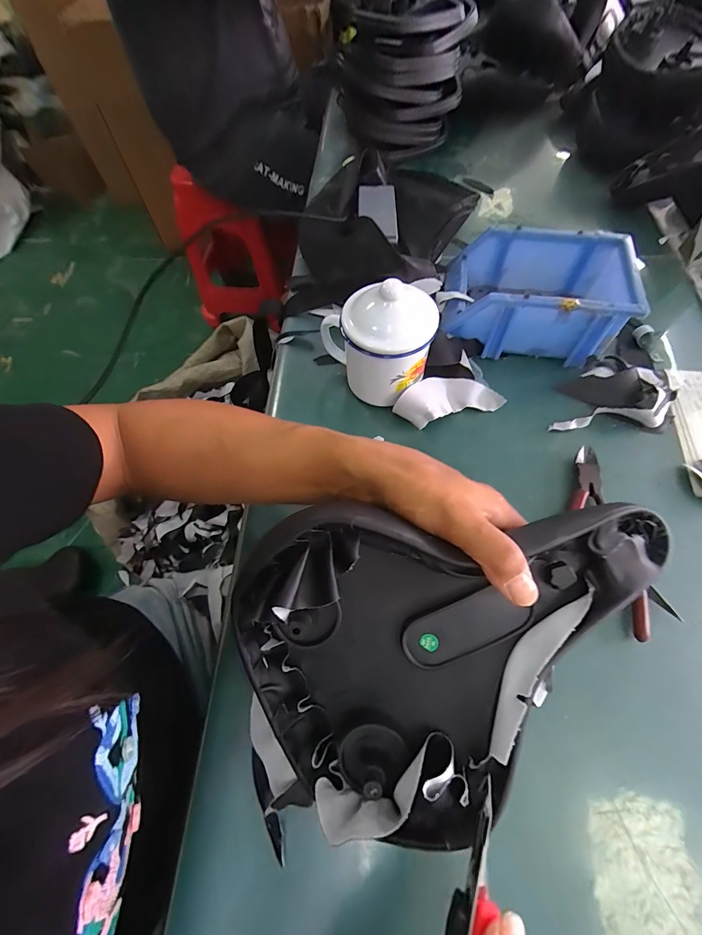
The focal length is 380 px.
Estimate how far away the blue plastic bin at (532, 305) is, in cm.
40.3
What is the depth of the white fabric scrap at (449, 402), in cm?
37.9
